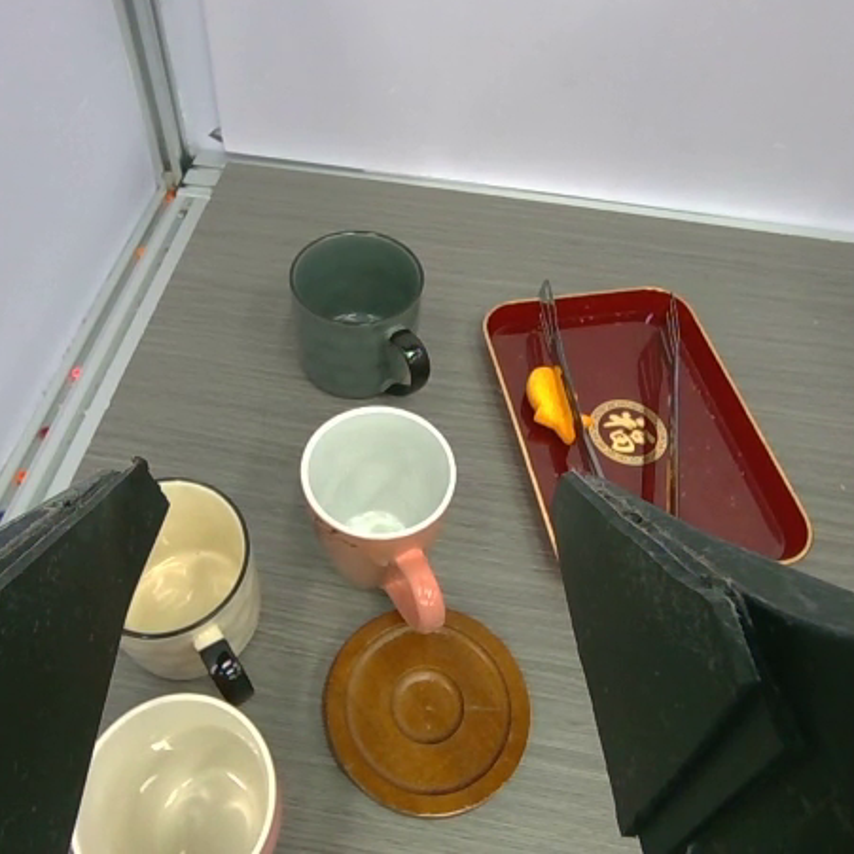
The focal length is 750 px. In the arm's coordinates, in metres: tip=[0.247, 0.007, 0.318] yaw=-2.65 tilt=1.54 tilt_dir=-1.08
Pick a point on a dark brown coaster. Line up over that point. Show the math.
Dark brown coaster: pixel (428, 711)
Spot straight below the gripper: (354, 795)
Error right in the picture ≈ 0.040 m
Error up in the picture ≈ 0.038 m
Picture right, in the arm's axes = (cos(yaw), sin(yaw)) = (cos(-2.65), sin(-2.65)) = (-0.882, -0.472)
Picture up, in the arm's axes = (-sin(yaw), cos(yaw)) = (0.472, -0.882)
Move = error right × picture right + error up × picture up = 0.040 × (-0.882, -0.472) + 0.038 × (0.472, -0.882) = (-0.017, -0.052) m
Goal = tip + move = (0.247, 0.007) + (-0.017, -0.052) = (0.230, -0.045) m
Distance to move = √((-0.017)² + (-0.052)²) = 0.055 m
Lined up before moving (within 0.02 m)? 0.055 ≥ 0.02, so no
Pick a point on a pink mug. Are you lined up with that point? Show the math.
Pink mug: pixel (377, 466)
Spot straight below the gripper: (354, 795)
Error right in the picture ≈ 0.014 m
Error up in the picture ≈ 0.165 m
Picture right, in the arm's axes = (cos(yaw), sin(yaw)) = (cos(-2.65), sin(-2.65)) = (-0.882, -0.472)
Picture up, in the arm's axes = (-sin(yaw), cos(yaw)) = (0.472, -0.882)
Move = error right × picture right + error up × picture up = 0.014 × (-0.882, -0.472) + 0.165 × (0.472, -0.882) = (0.066, -0.152) m
Goal = tip + move = (0.247, 0.007) + (0.066, -0.152) = (0.313, -0.145) m
Distance to move = √(0.066² + (-0.152)²) = 0.166 m
Lined up (within 0.02 m)? 0.166 ≥ 0.02, so no
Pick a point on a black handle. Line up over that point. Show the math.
Black handle: pixel (226, 673)
Spot straight below the gripper: (354, 795)
Error right in the picture ≈ -0.061 m
Error up in the picture ≈ 0.041 m
Picture right, in the arm's axes = (cos(yaw), sin(yaw)) = (cos(-2.65), sin(-2.65)) = (-0.882, -0.472)
Picture up, in the arm's axes = (-sin(yaw), cos(yaw)) = (0.472, -0.882)
Move = error right × picture right + error up × picture up = -0.061 × (-0.882, -0.472) + 0.041 × (0.472, -0.882) = (0.073, -0.007) m
Goal = tip + move = (0.247, 0.007) + (0.073, -0.007) = (0.320, 0.000) m
Distance to move = √(0.073² + (-0.007)²) = 0.073 m
Lined up before moving (within 0.02 m)? 0.073 ≥ 0.02, so no
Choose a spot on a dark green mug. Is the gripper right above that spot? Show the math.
Dark green mug: pixel (356, 281)
Spot straight below the gripper: (354, 795)
Error right in the picture ≈ 0.001 m
Error up in the picture ≈ 0.328 m
Picture right, in the arm's axes = (cos(yaw), sin(yaw)) = (cos(-2.65), sin(-2.65)) = (-0.882, -0.472)
Picture up, in the arm's axes = (-sin(yaw), cos(yaw)) = (0.472, -0.882)
Move = error right × picture right + error up × picture up = 0.001 × (-0.882, -0.472) + 0.328 × (0.472, -0.882) = (0.154, -0.290) m
Goal = tip + move = (0.247, 0.007) + (0.154, -0.290) = (0.401, -0.283) m
Distance to move = √(0.154² + (-0.290)²) = 0.328 m
Lined up (within 0.02 m)? 0.328 ≥ 0.02, so no
